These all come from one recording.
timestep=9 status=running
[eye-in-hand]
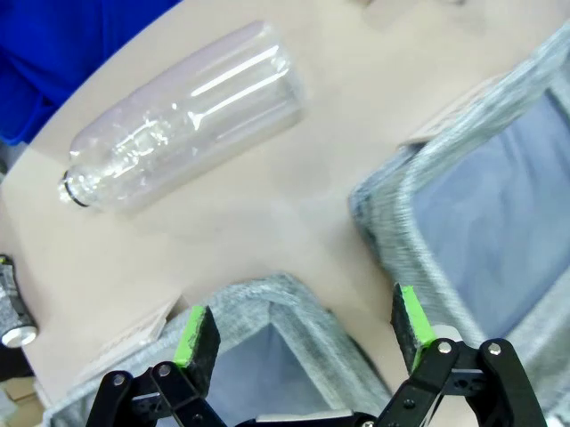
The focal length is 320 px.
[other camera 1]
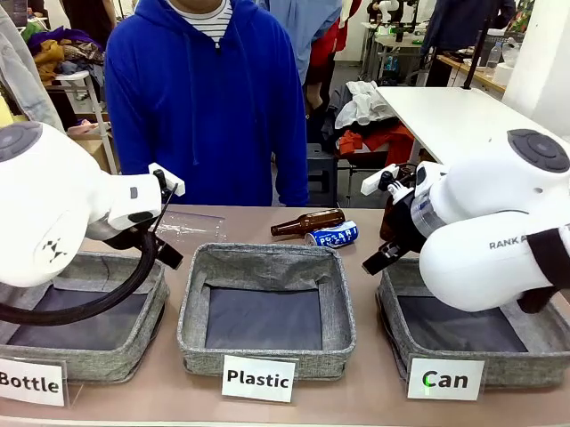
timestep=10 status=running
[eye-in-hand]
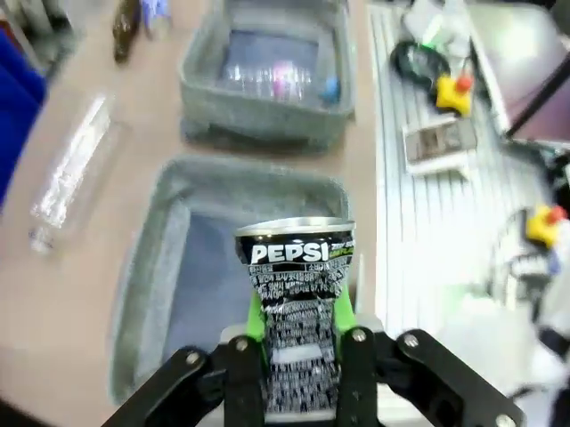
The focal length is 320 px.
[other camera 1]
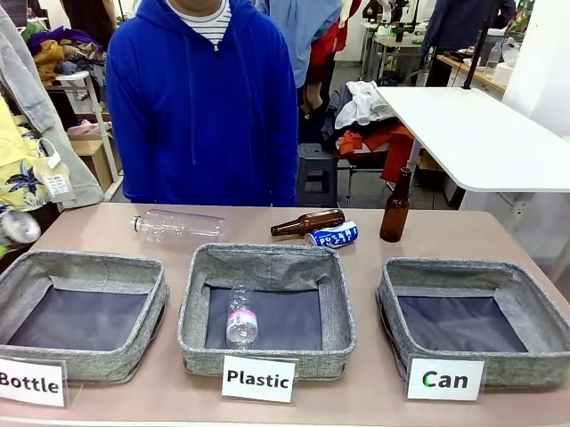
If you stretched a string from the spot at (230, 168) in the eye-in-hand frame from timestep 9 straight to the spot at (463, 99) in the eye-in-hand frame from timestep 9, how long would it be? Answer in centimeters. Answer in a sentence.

The distance is about 23 cm.

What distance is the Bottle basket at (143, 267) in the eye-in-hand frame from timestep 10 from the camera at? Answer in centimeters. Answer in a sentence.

It's 35 cm away.

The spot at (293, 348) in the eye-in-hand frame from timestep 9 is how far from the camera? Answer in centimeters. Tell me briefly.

About 25 cm.

